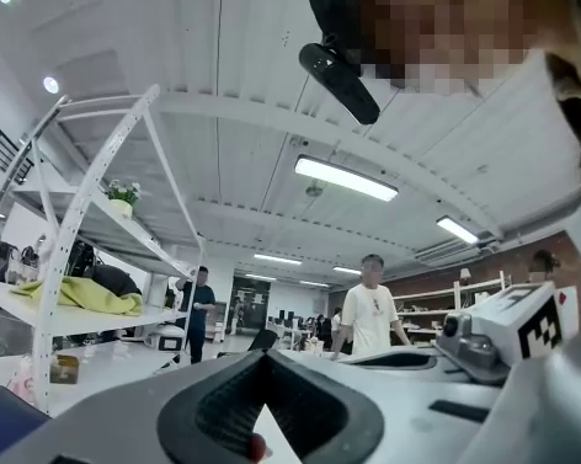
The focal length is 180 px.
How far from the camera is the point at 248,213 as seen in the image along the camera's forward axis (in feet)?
10.971

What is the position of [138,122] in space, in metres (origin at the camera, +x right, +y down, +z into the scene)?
(-0.627, -0.510, 0.611)

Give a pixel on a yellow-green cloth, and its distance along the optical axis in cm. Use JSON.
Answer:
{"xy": [96, 296], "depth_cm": 56.1}

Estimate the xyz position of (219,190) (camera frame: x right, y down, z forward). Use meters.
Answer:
(-1.105, -0.694, 2.845)

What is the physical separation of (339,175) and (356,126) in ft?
1.737

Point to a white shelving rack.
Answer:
[65,254]

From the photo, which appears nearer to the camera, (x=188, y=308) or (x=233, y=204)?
(x=188, y=308)

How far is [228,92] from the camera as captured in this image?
150.3cm

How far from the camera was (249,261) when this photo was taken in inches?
196.80

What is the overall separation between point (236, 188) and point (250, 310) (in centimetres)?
334.3

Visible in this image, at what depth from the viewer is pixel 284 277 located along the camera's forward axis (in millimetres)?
5016

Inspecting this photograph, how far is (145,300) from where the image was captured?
1782 millimetres

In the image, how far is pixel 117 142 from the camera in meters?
0.466

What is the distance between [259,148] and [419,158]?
6.043ft

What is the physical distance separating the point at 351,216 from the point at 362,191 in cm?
125.8

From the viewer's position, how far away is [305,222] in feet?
11.846

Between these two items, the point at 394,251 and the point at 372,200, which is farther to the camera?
the point at 394,251

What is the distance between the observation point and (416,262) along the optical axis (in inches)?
188.43

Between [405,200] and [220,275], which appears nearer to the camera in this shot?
[405,200]

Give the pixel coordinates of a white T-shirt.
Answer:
(369, 314)
